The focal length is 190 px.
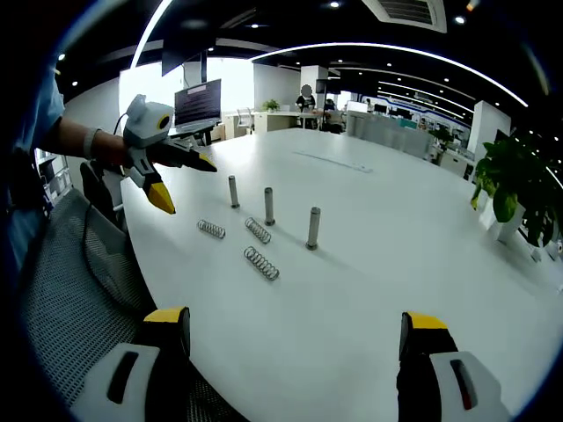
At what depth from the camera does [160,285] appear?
182 mm

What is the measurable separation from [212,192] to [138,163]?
0.671 ft

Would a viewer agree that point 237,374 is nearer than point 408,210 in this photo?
Yes

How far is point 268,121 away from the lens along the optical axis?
3380mm

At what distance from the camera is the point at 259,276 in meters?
0.208

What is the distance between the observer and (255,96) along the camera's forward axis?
4.042 m

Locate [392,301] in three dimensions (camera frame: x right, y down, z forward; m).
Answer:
(0.117, 0.088, 0.178)

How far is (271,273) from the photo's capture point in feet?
0.666

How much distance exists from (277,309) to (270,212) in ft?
0.480

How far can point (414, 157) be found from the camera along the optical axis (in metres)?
0.808

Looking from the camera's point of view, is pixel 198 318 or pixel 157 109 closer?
pixel 198 318

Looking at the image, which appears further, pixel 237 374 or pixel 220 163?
pixel 220 163

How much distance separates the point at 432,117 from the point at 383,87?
1.805 meters

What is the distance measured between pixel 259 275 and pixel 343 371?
13.9cm

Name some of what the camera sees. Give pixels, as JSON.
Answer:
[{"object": "grey chair", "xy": [66, 290]}]

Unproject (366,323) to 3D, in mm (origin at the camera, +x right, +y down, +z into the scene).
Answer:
(77, 100, 158)

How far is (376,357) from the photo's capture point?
5.01 inches

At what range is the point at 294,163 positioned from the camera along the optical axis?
1.746 ft
